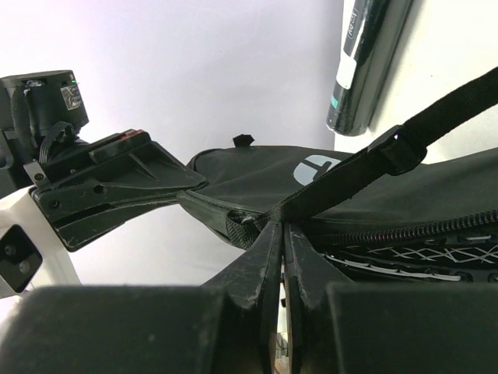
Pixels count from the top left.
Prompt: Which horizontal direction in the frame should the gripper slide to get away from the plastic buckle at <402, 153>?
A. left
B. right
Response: A.

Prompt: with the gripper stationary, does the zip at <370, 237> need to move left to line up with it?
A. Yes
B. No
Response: A.

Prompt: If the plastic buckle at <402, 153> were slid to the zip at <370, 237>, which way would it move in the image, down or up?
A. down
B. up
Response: A.

